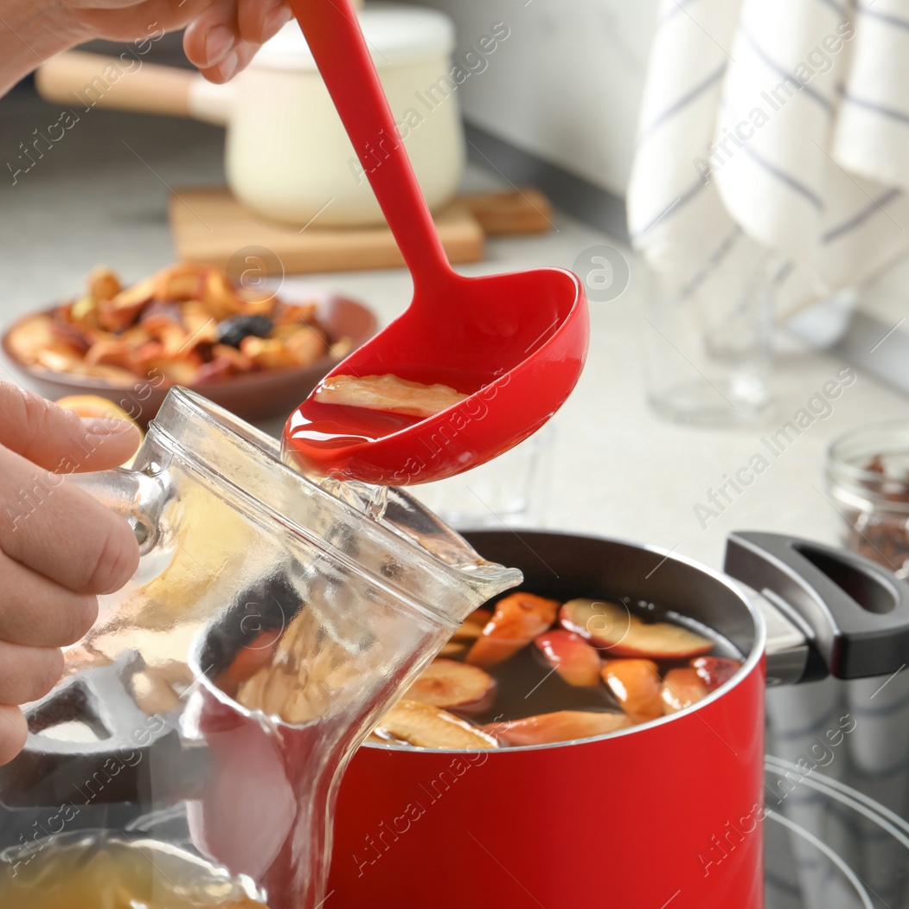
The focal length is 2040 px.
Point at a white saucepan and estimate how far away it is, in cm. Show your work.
Position in the image: (297, 112)
Edge pixels: (40, 92), (459, 124)
Apparent size = √((459 - 40)² + (124 - 92)²) = 420 px
Physical size ≈ 29.0 cm
Distance from the camera = focal length × physical size / apparent size = 2040 × 29.0 / 420 = 140.9 cm
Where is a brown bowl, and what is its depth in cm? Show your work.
Position in the image: (231, 390)
Edge pixels: (42, 393), (374, 329)
Apparent size = √((374 - 42)² + (393 - 329)²) = 338 px
Physical size ≈ 18.2 cm
Distance from the camera = focal length × physical size / apparent size = 2040 × 18.2 / 338 = 109.8 cm
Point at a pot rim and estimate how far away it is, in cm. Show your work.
Position in the image: (654, 722)
Edge pixels: (363, 747), (753, 598)
Apparent size = √((753 - 363)² + (747 - 598)²) = 417 px
Physical size ≈ 13.7 cm
Distance from the camera = focal length × physical size / apparent size = 2040 × 13.7 / 417 = 67.0 cm
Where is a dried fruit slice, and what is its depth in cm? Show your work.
Position in the image: (388, 394)
Edge pixels: (315, 390), (464, 399)
Apparent size = √((464 - 315)² + (399 - 390)²) = 149 px
Physical size ≈ 5.3 cm
Distance from the camera = focal length × physical size / apparent size = 2040 × 5.3 / 149 = 72.6 cm
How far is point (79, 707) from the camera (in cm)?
63.4
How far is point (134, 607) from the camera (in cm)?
63.7
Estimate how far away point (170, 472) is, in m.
0.645
